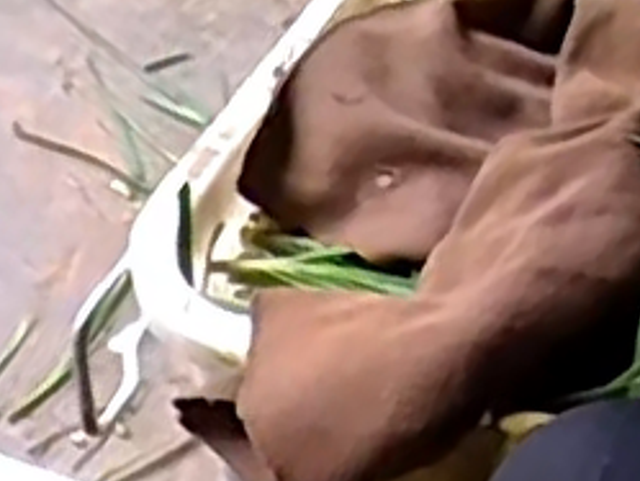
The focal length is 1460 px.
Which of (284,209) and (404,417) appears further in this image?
(284,209)

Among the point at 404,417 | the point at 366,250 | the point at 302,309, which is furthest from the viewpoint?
the point at 366,250

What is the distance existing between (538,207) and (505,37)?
0.164 metres

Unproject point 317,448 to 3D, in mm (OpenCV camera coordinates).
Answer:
(-1, 88, 618)

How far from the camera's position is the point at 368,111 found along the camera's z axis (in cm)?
79.1

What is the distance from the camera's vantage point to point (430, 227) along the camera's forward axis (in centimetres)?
77.7

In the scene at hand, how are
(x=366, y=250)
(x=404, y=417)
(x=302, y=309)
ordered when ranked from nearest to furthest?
(x=404, y=417), (x=302, y=309), (x=366, y=250)

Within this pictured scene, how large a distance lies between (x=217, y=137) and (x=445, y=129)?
125 millimetres

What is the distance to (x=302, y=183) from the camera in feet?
2.628

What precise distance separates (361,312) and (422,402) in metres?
0.066

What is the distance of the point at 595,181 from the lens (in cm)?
69.5

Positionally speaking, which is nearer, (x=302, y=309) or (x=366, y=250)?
(x=302, y=309)

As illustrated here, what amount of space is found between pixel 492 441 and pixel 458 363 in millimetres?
38

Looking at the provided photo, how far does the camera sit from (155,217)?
0.743 metres

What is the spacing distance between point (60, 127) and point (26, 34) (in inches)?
5.29

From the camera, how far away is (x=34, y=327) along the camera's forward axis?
117.7 cm

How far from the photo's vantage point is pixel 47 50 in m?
1.398

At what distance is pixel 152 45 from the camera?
1.445 meters

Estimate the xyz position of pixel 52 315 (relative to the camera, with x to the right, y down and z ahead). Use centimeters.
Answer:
(-21.7, 6.1, 118.3)

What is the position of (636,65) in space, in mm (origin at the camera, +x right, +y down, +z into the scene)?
(167, -92, 772)

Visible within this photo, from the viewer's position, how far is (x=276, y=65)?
835 millimetres

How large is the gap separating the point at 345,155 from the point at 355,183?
0.016m

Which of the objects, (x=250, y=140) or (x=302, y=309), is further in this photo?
(x=250, y=140)
